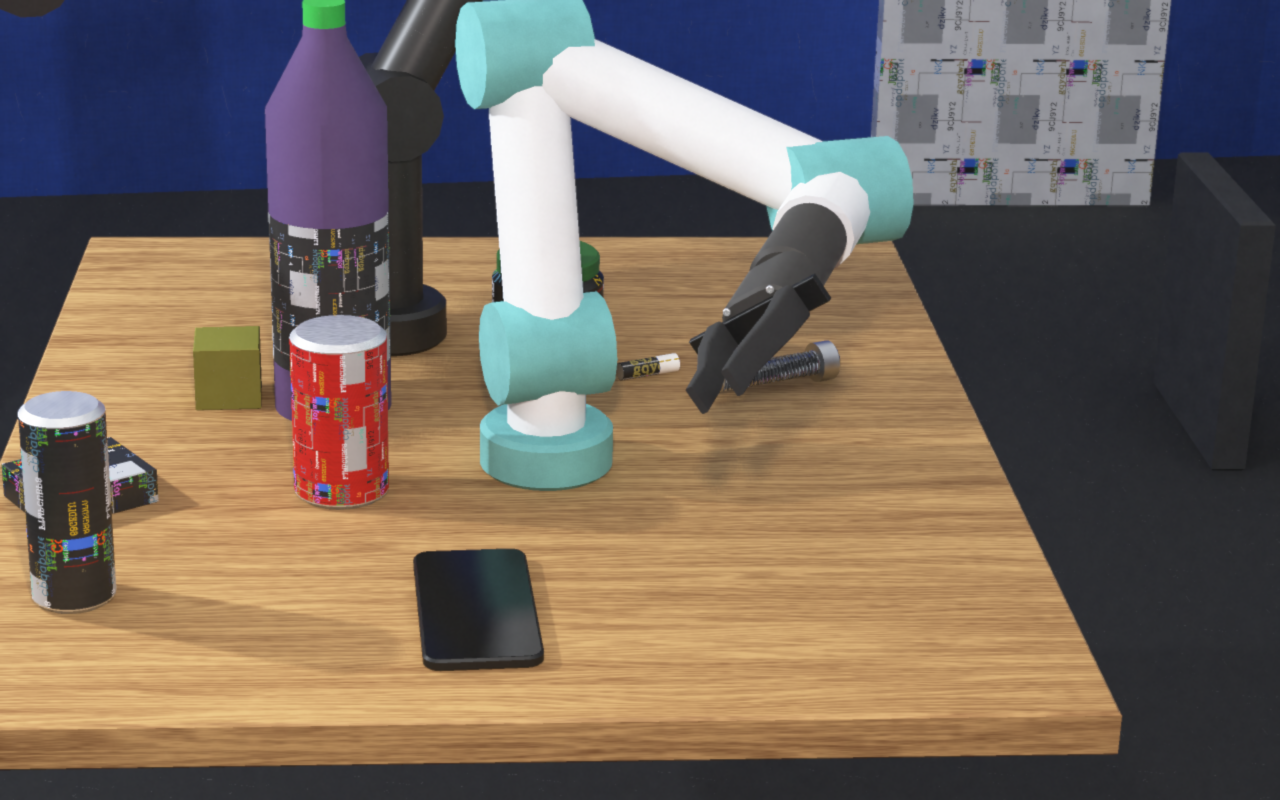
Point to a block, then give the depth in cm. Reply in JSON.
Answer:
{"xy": [227, 368], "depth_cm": 191.4}

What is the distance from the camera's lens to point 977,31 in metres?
4.38

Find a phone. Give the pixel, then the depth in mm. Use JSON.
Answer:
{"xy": [476, 610], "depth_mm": 1615}

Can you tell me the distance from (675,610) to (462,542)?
17.1 centimetres

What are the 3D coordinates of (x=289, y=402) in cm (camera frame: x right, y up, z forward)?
(-26.1, -0.2, 190.6)

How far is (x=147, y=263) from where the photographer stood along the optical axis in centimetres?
222.4

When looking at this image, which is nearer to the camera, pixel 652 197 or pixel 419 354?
pixel 419 354

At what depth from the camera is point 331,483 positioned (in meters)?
1.76

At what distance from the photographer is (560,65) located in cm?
175.1

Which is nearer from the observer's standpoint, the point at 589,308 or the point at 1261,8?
the point at 589,308

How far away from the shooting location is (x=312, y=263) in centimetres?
185.3

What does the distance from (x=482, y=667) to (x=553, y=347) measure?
0.971ft

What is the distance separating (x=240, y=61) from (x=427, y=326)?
249.1 cm

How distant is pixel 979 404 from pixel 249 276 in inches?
66.28

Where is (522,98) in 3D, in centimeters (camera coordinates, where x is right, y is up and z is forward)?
(-8.1, 20.7, 175.8)

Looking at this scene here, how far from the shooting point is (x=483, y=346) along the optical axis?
182.1cm

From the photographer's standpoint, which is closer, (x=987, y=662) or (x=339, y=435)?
(x=987, y=662)

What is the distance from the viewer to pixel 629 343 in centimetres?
207.4

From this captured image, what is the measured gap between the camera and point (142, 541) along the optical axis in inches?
67.50
